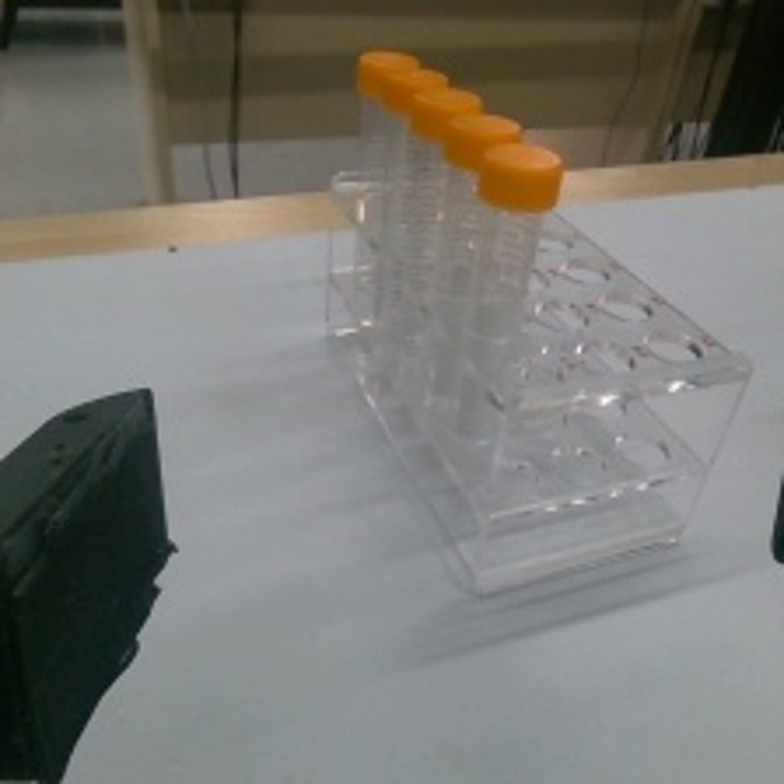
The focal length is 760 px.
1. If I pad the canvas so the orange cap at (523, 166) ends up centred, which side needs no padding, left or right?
left
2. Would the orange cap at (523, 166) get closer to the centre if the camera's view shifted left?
no
